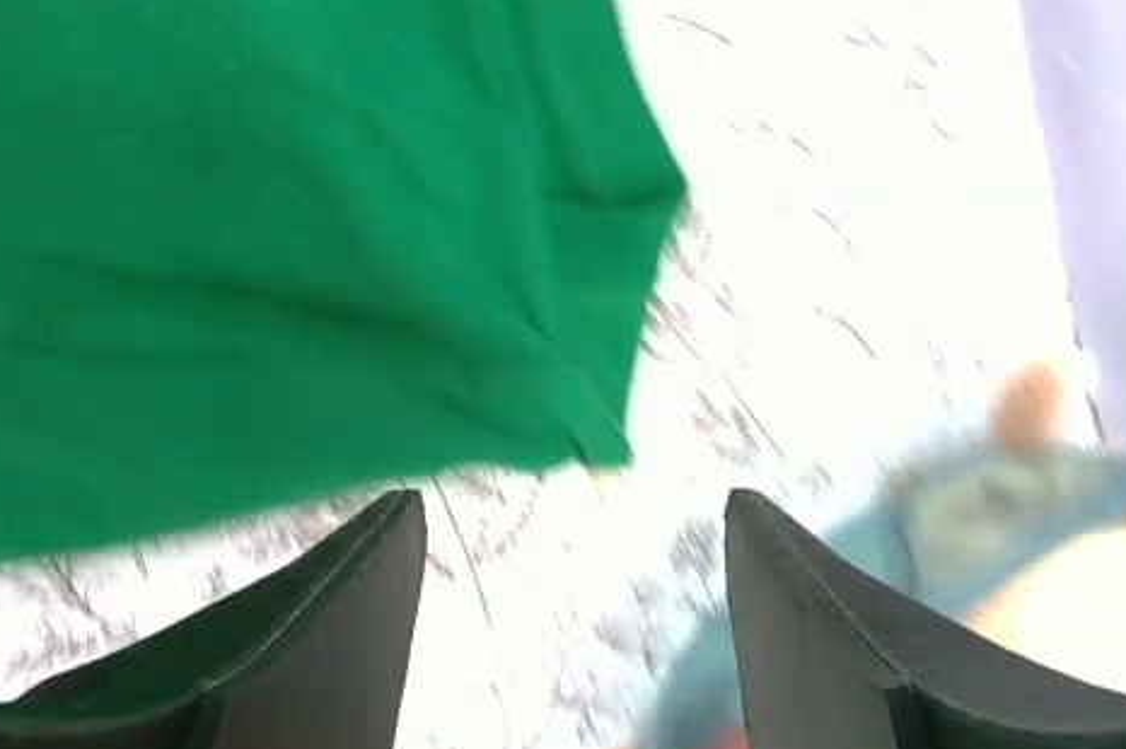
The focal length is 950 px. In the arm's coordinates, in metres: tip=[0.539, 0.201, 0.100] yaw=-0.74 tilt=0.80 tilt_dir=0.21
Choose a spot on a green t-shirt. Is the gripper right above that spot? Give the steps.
Green t-shirt: pixel (245, 172)
Where the gripper would land: (397, 399)
Error right in the image: about -0.030 m
Error up in the image: about 0.050 m
Image right, in the arm's axes = (cos(yaw), sin(yaw)) = (cos(-0.74), sin(-0.74)) = (0.738, -0.674)
Image up, in the arm's axes = (-sin(yaw), cos(yaw)) = (0.674, 0.738)
Move = error right * image right + error up * image up = -0.030 * (0.738, -0.674) + 0.050 * (0.674, 0.738) = (0.012, 0.057) m
Target = tip + move = (0.539, 0.201) + (0.012, 0.057) = (0.551, 0.258) m
Length of the move = sqrt(0.012^2 + 0.057^2) = 0.058 m
Lined up (within 0.02 m)? 0.058 >= 0.02, so no
